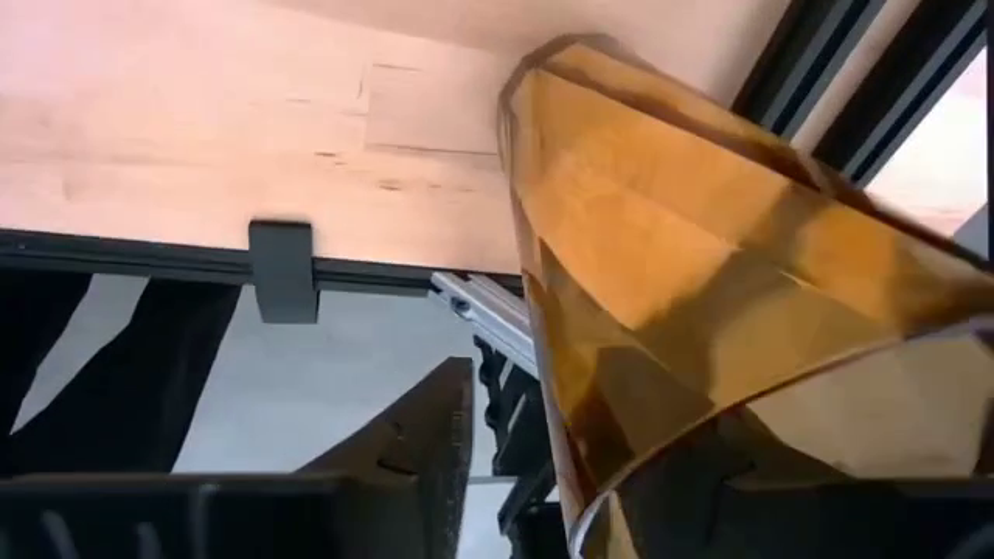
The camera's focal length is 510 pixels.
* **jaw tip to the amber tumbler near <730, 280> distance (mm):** 42
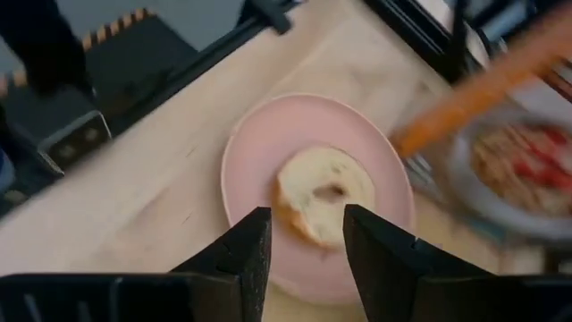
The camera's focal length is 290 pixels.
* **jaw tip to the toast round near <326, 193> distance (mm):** 148
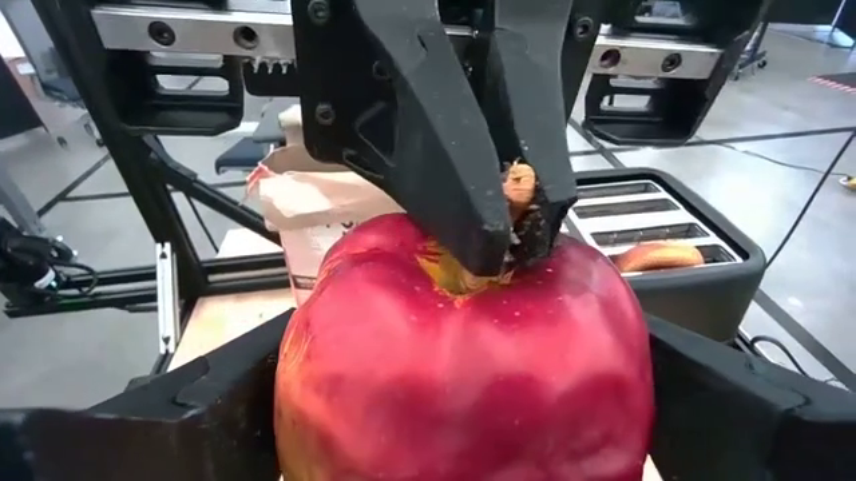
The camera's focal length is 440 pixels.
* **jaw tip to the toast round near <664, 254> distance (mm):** 417
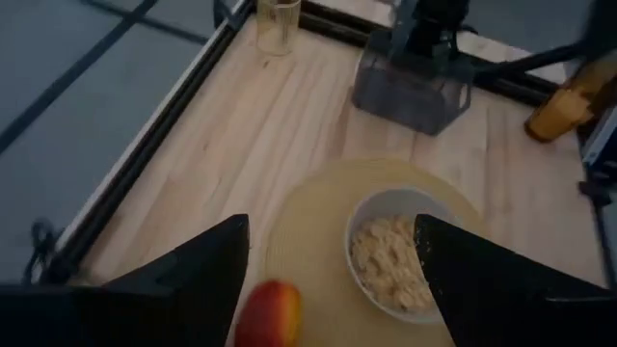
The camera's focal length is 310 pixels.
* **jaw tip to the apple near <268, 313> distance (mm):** 251
